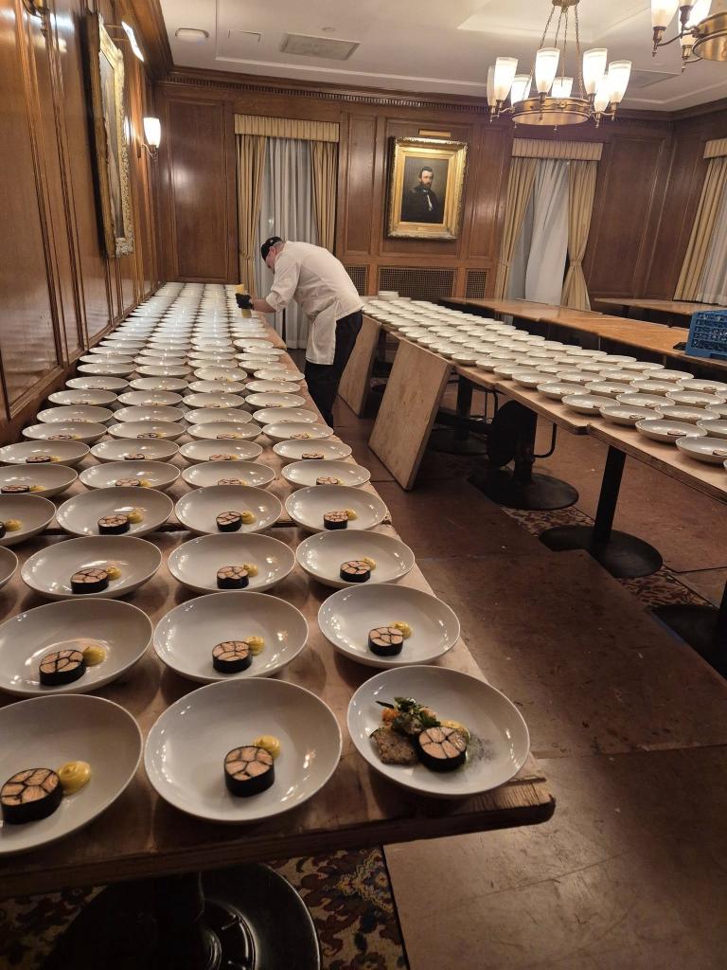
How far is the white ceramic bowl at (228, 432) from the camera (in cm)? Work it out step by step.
Opposite edges: (186, 430), (261, 432)
Physical size: about 23.7 cm
Apparent size = sqrt((261 - 186)^2 + (432 - 430)^2) = 75 px
Focal length: about 620 px
Distance from the camera = focal length * physical size / apparent size = 620 * 23.7 / 75 = 195.9 cm
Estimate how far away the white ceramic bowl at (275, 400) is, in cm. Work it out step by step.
Opposite edges: (245, 402), (305, 399)
Physical size: about 22.4 cm
Apparent size = sqrt((305 - 245)^2 + (402 - 399)^2) = 60 px
Distance from the camera = focal length * physical size / apparent size = 620 * 22.4 / 60 = 231.5 cm
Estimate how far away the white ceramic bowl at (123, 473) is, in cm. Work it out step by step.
Opposite edges: (79, 474), (179, 477)
Physical size: about 25.6 cm
Apparent size = sqrt((179 - 79)^2 + (477 - 474)^2) = 100 px
Distance from the camera = focal length * physical size / apparent size = 620 * 25.6 / 100 = 158.7 cm
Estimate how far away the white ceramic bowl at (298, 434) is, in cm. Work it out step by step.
Opposite edges: (264, 435), (331, 428)
Physical size: about 21.8 cm
Apparent size = sqrt((331 - 264)^2 + (435 - 428)^2) = 67 px
Distance from the camera = focal length * physical size / apparent size = 620 * 21.8 / 67 = 201.7 cm
